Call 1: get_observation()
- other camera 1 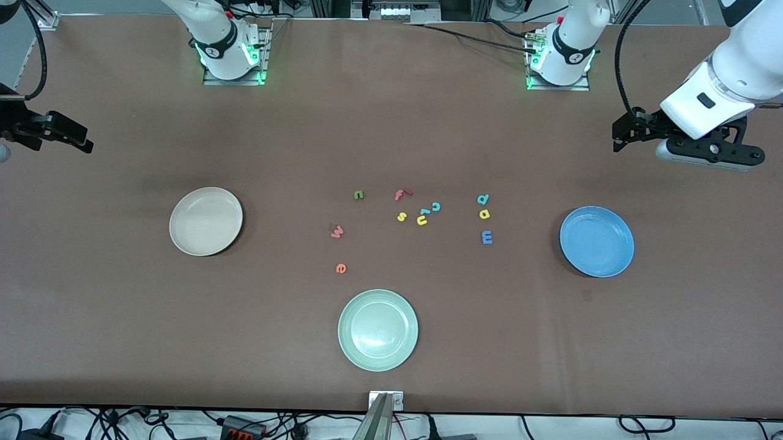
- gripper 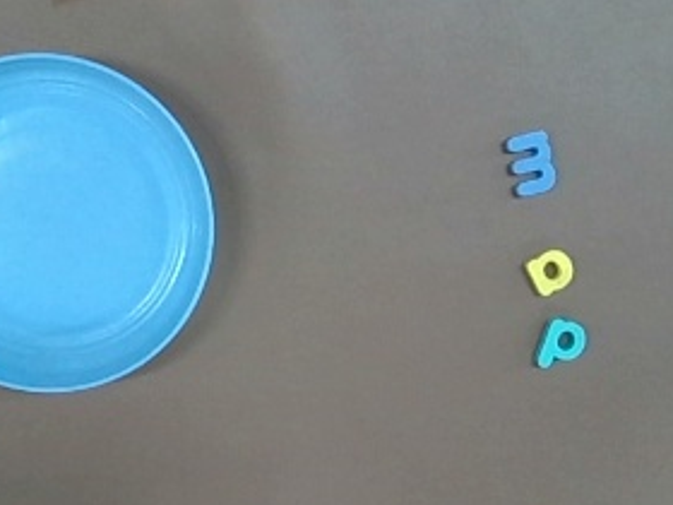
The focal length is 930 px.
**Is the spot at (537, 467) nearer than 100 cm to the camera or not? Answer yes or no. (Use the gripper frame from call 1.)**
Yes.

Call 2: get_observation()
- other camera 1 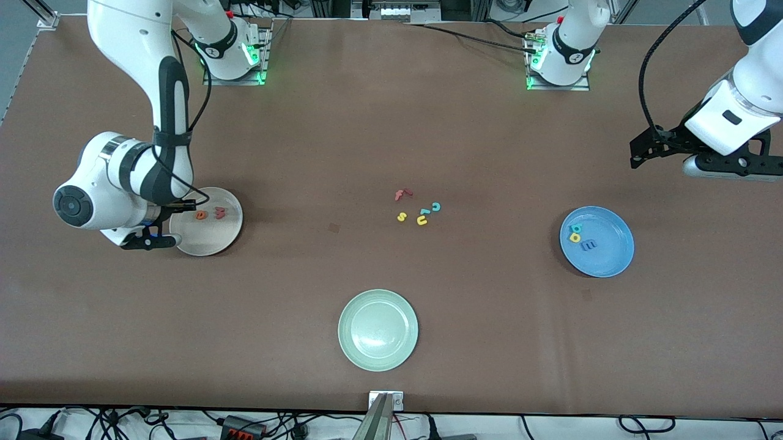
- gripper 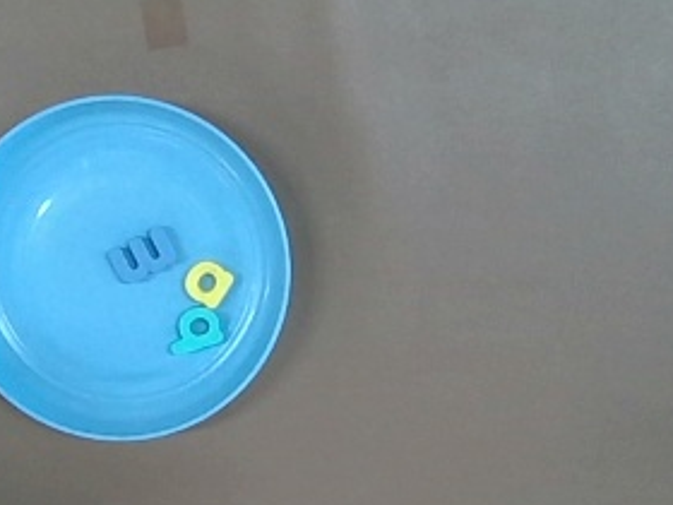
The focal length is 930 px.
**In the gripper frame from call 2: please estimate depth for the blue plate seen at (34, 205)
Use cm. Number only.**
53.2

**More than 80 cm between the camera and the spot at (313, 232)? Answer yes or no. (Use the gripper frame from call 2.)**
No.

